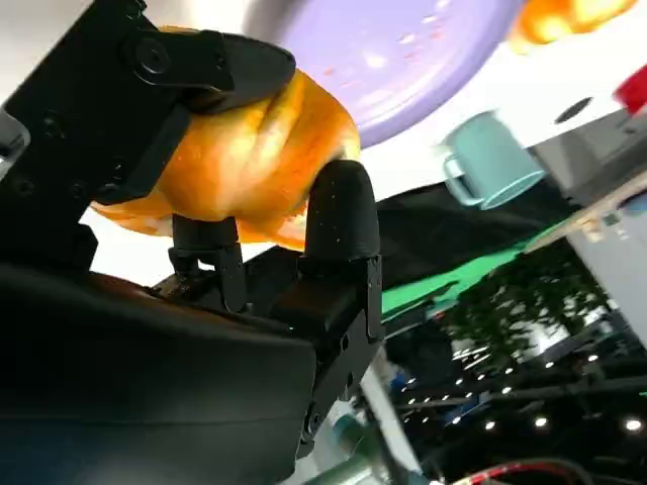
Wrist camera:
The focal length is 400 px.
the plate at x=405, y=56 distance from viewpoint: 0.3 metres.
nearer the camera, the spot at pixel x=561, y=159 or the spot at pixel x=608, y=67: The spot at pixel x=608, y=67.
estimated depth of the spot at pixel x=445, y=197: 0.8 metres.
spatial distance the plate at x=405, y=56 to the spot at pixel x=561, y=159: 1.3 metres.
